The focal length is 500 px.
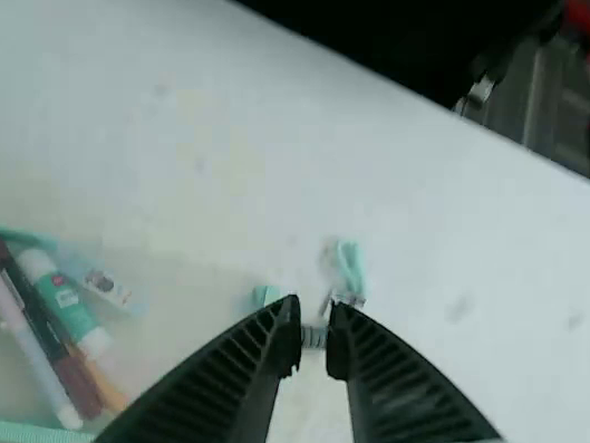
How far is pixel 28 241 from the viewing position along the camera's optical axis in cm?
36.5

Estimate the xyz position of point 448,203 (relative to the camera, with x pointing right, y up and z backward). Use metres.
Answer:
(0.152, 0.018, -0.488)

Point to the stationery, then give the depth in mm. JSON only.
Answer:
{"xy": [40, 310], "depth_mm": 346}

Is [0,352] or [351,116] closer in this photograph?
[0,352]

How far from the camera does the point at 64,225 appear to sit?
37.9 centimetres

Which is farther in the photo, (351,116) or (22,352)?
(351,116)

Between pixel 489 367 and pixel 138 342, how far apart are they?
29.8cm

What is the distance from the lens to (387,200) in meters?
0.469

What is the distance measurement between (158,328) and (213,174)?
0.135 metres

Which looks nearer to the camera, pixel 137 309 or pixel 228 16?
pixel 137 309

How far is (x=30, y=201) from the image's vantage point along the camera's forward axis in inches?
14.94

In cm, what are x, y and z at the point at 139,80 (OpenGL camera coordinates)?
(-13.2, 12.1, -44.7)

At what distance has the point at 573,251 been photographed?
1.671 ft

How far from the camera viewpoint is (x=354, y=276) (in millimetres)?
427

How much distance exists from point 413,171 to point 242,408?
1.394 ft

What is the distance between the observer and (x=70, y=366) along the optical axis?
1.108 feet

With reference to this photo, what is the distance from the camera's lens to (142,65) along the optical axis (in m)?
0.453

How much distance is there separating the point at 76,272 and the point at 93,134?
11.6cm
